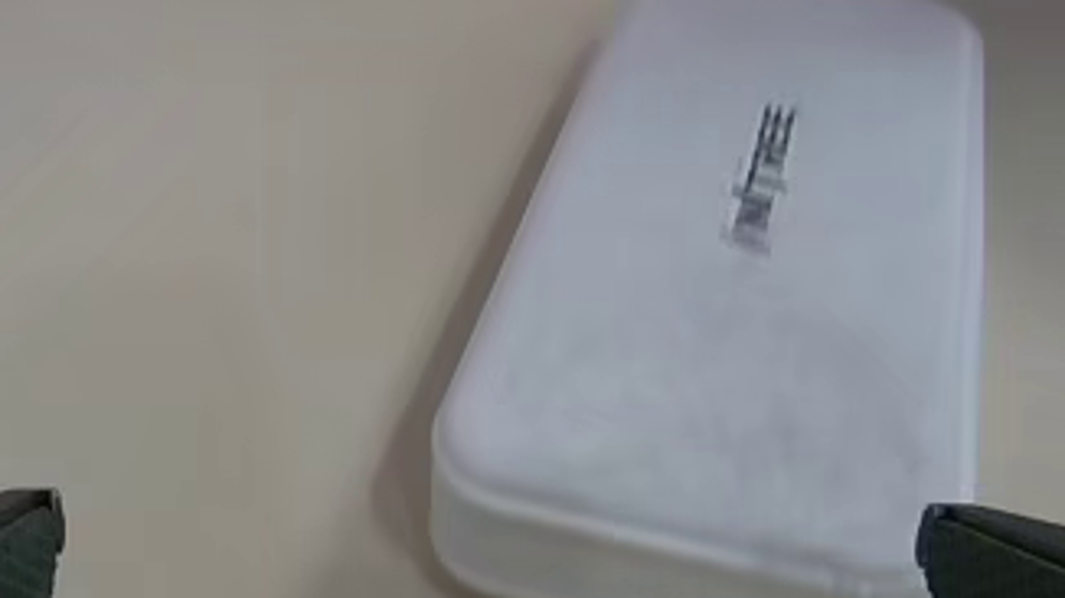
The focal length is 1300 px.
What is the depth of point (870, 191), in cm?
20.5
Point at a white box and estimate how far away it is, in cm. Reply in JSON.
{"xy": [733, 312], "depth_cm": 18.5}
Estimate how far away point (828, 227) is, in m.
0.198
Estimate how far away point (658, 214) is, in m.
0.201
